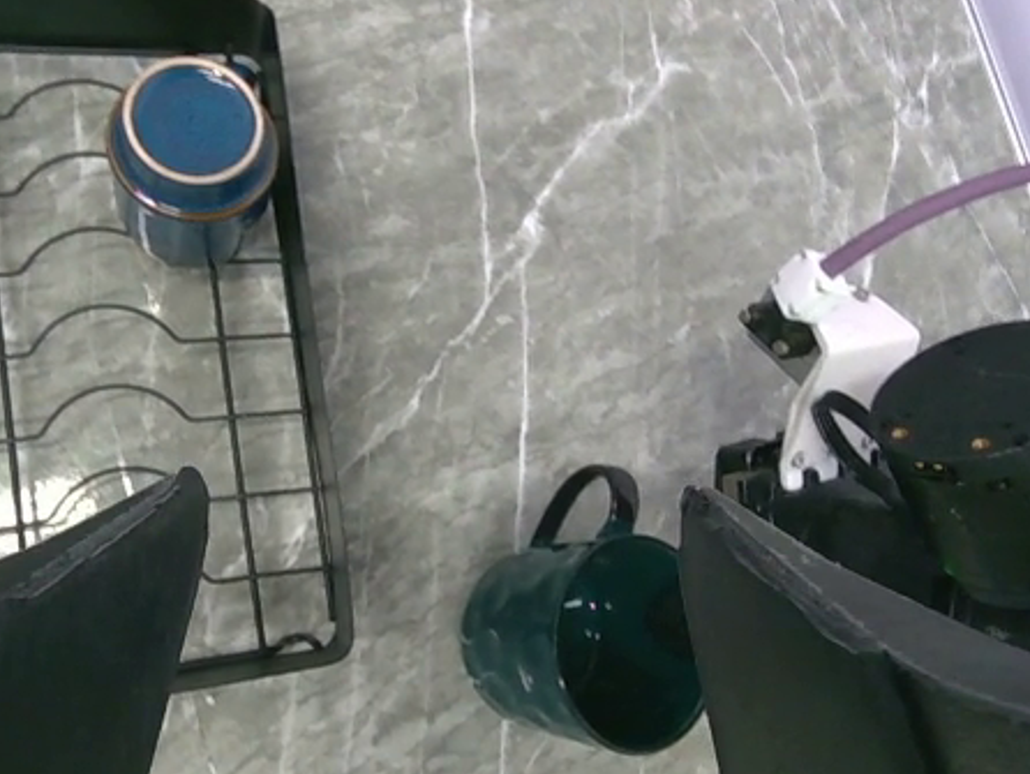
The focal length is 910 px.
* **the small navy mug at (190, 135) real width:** 6 cm.
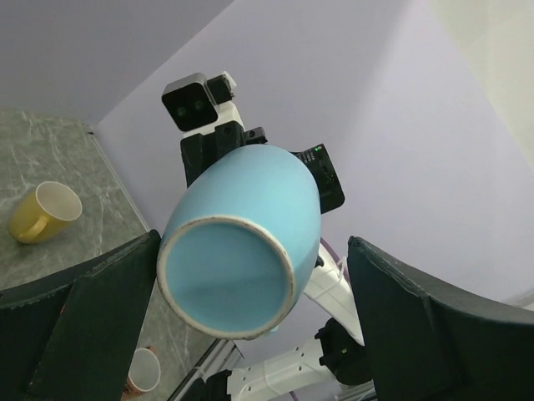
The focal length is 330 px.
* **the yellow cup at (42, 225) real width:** 8 cm.
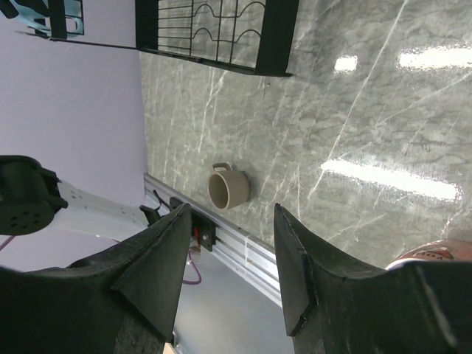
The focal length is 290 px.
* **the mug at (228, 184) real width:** 7 cm.
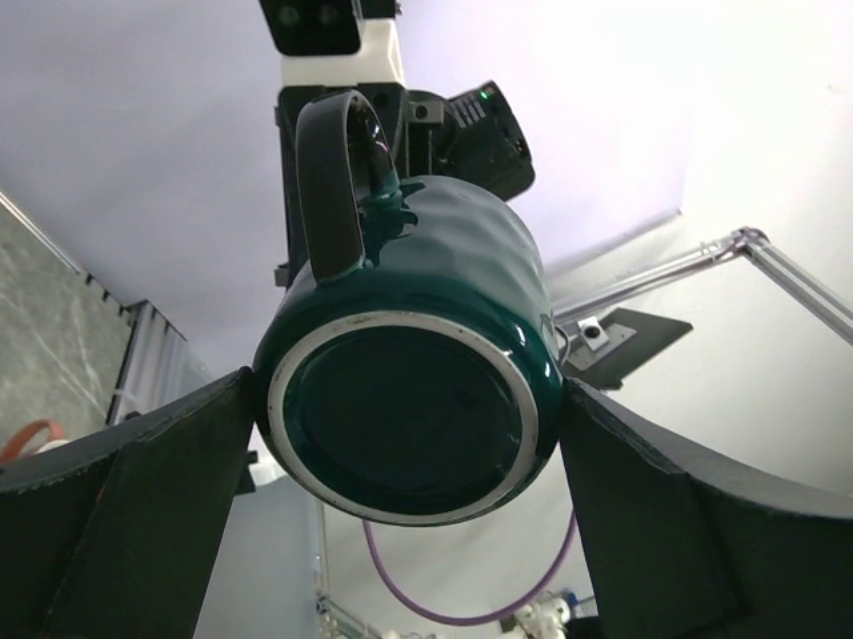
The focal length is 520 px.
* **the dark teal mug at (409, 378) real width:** 7 cm.
